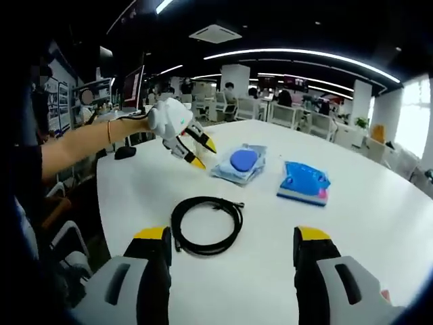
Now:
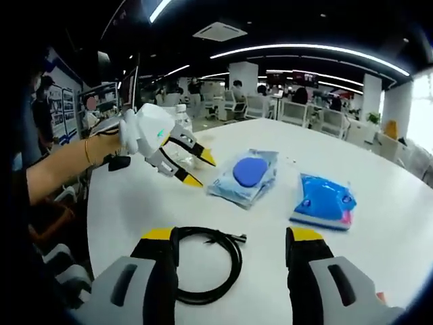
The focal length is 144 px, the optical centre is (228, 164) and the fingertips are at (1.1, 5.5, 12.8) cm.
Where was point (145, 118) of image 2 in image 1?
[170, 109]
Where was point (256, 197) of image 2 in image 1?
[249, 178]
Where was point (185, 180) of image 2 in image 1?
[192, 162]
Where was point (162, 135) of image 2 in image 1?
[184, 122]
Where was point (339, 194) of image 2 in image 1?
[315, 175]
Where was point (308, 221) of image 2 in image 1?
[292, 196]
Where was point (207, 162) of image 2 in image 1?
[210, 149]
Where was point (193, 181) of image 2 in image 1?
[198, 163]
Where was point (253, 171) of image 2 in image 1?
[246, 160]
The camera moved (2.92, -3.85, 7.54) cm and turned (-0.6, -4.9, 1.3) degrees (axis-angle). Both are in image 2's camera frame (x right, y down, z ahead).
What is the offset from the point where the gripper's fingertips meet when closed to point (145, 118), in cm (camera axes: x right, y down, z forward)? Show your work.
In image 1: (170, 109)
Lens distortion: too large to triangulate
Estimated depth ≈ 15.7 cm
Right of the camera ≈ -10.9 cm
Down from the camera ≈ -5.9 cm
From the fingertips = (right, down, depth) - fingertips = (-10.9, -5.9, 15.7) - (1.1, 5.5, 12.8) = (-12.0, -11.4, 2.9) cm
Would the fingertips close on that exact spot? no
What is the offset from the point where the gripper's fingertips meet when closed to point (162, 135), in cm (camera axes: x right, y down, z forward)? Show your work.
In image 1: (184, 122)
Lens distortion: too large to triangulate
Estimated depth ≈ 17.3 cm
Right of the camera ≈ -8.8 cm
Down from the camera ≈ -3.9 cm
From the fingertips = (right, down, depth) - fingertips = (-8.8, -3.9, 17.3) - (1.1, 5.5, 12.8) = (-9.9, -9.4, 4.5) cm
Would the fingertips close on that exact spot? no
